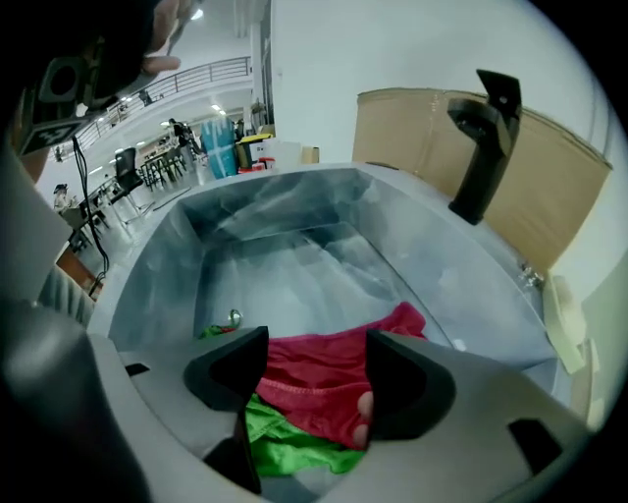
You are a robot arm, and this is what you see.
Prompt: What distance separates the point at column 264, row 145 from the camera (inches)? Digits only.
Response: 61.0

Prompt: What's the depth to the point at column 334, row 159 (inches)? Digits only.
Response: 24.8

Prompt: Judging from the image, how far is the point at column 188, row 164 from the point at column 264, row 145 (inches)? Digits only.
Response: 123.8

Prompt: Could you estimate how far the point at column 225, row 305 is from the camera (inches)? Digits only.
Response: 7.7

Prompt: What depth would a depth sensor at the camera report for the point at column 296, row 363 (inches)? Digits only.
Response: 5.7

